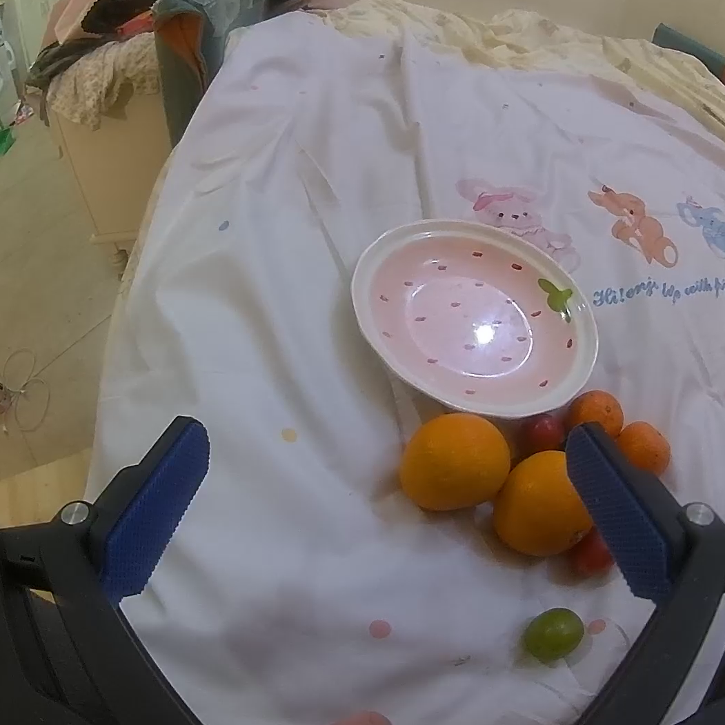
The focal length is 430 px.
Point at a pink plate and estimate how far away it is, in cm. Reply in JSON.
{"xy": [470, 314], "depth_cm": 34.1}
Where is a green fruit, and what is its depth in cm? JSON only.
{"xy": [554, 632], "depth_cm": 15.4}
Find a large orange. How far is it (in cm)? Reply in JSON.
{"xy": [542, 517], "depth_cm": 19.1}
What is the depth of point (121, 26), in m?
0.539
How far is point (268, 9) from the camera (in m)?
0.735
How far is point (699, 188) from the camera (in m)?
0.531
